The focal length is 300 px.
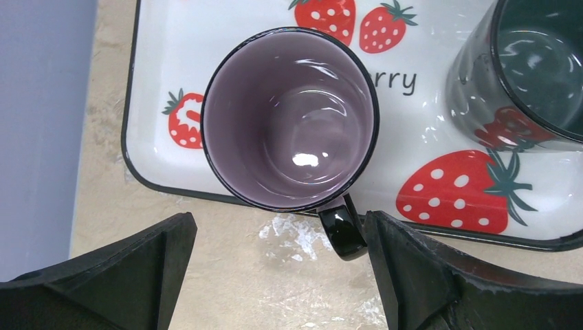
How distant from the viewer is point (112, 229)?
27.1 cm

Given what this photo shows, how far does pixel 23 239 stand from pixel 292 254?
24.9 centimetres

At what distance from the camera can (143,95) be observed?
0.25 metres

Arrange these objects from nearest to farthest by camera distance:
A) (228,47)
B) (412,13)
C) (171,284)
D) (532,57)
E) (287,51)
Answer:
(171,284) → (287,51) → (532,57) → (412,13) → (228,47)

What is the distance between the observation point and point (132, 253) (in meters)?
0.09

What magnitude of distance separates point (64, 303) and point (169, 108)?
213 mm

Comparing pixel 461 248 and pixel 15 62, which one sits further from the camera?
pixel 15 62

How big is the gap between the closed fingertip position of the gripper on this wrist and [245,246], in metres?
0.11

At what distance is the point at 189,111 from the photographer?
0.818 ft

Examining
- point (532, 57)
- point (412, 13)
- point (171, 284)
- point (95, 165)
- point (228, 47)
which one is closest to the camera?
point (171, 284)

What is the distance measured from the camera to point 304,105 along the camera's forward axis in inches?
8.10

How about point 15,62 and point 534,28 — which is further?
point 15,62

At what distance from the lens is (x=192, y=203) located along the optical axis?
253 millimetres

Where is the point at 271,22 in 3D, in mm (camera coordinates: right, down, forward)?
(-19, -116, 235)

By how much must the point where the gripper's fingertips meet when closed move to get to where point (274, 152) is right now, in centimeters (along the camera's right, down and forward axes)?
(-0.7, -3.6, 6.1)

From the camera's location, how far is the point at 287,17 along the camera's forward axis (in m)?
0.23

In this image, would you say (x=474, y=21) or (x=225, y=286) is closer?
(x=474, y=21)

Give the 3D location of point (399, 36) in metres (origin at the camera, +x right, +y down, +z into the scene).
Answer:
(0.076, -0.096, 0.213)

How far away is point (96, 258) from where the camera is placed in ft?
0.28

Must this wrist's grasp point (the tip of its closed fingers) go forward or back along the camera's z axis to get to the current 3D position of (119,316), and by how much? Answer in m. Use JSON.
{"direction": "back", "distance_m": 0.063}

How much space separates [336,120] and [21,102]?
0.27 metres

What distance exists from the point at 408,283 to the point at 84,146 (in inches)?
11.98

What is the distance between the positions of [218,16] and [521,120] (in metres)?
0.23

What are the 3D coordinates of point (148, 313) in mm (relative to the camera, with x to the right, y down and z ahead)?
(-51, 50, 102)

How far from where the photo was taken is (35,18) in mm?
258

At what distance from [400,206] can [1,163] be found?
0.33m

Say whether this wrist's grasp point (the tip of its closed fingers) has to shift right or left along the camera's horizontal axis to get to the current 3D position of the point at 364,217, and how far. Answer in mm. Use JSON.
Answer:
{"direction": "right", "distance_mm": 56}
